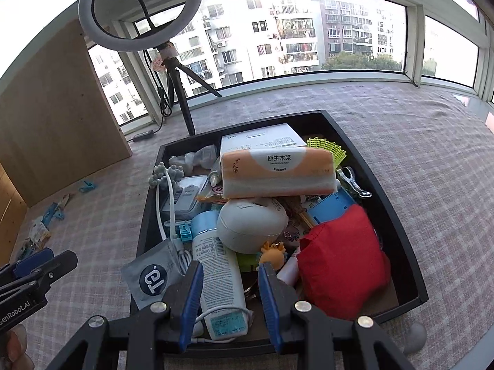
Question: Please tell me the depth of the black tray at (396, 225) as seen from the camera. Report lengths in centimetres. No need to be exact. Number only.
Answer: 19

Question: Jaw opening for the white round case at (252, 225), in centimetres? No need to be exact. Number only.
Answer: 7

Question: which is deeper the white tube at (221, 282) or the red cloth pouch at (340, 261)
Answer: white tube

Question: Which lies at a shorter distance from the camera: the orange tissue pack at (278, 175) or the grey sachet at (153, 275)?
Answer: orange tissue pack

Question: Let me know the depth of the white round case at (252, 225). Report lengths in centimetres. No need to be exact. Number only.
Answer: 19

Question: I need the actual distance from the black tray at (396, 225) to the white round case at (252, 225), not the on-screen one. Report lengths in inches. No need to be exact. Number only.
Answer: 7

